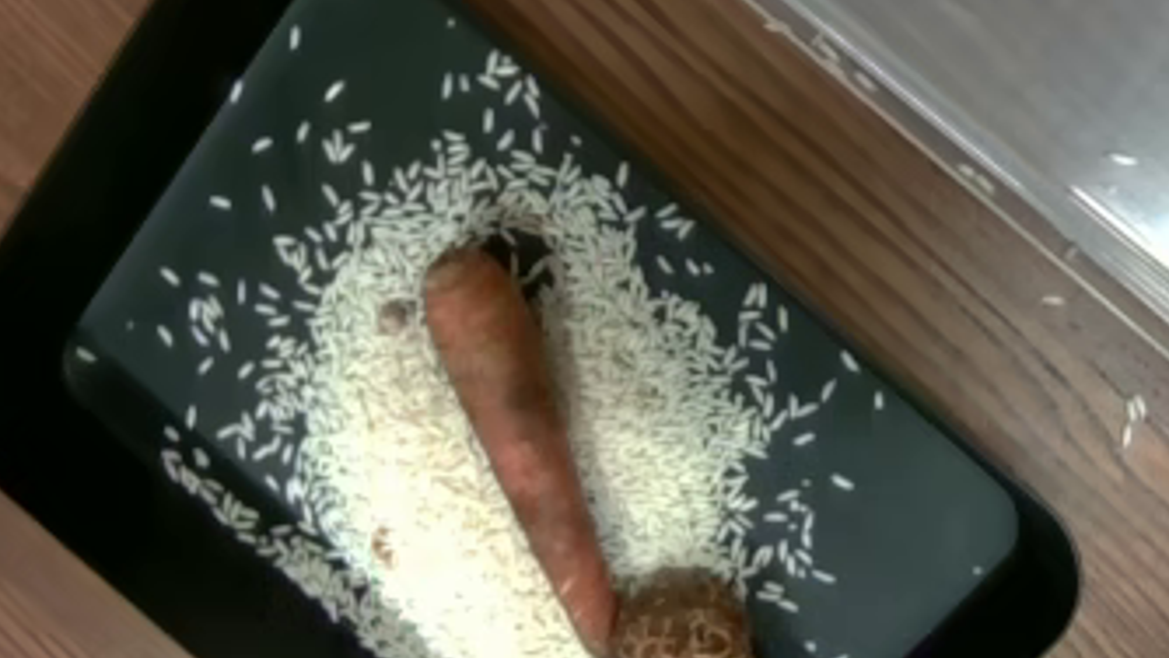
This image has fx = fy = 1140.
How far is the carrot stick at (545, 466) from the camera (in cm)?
31.4
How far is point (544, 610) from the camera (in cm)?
33.1
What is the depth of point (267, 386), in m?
0.334
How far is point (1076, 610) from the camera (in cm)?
31.3
